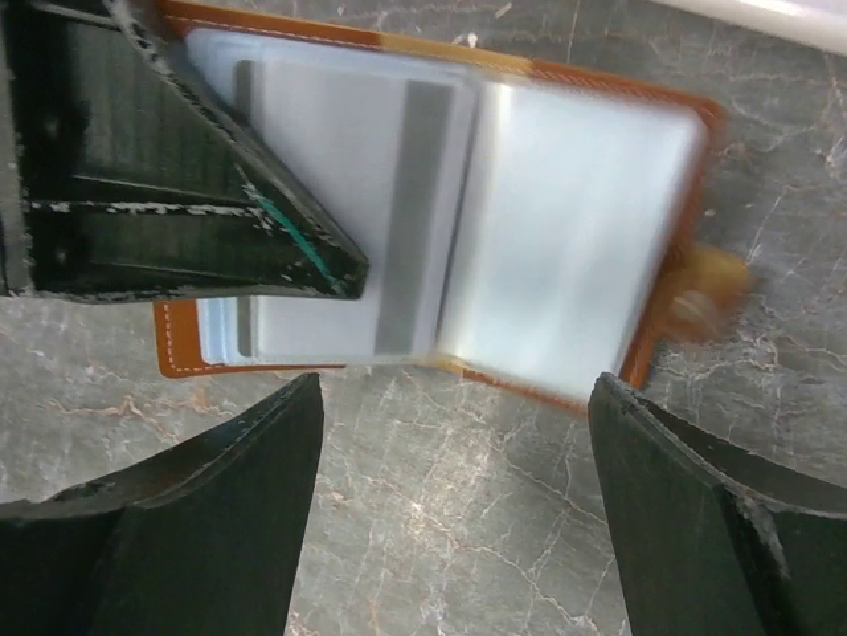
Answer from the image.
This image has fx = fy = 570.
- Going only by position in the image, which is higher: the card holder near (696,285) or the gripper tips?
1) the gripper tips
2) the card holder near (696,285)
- 2
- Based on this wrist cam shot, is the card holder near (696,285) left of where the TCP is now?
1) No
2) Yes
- 1
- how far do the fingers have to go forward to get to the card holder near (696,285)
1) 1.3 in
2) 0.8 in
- 1
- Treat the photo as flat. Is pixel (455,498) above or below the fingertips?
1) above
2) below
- 2
